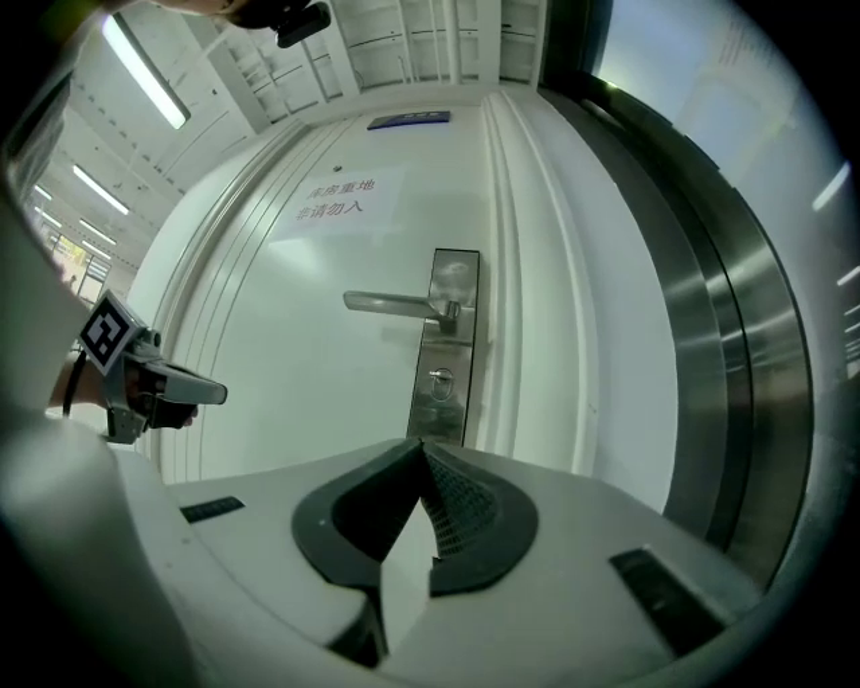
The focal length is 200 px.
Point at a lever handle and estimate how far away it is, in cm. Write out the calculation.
Position in the image: (444, 312)
Edge pixels: (344, 301), (459, 312)
Apparent size = √((459 − 344)² + (312 − 301)²) = 116 px
Actual size ≈ 13.0 cm
Depth = focal length × actual size / apparent size = 200 × 13.0 / 116 = 22.4 cm
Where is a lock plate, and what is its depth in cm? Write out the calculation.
Position in the image: (444, 376)
Edge pixels: (420, 341), (472, 349)
Apparent size = √((472 − 420)² + (349 − 341)²) = 53 px
Actual size ≈ 6.7 cm
Depth = focal length × actual size / apparent size = 200 × 6.7 / 53 = 25.3 cm
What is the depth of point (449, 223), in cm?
32.3
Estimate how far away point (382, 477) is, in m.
0.075
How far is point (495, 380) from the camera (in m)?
0.217
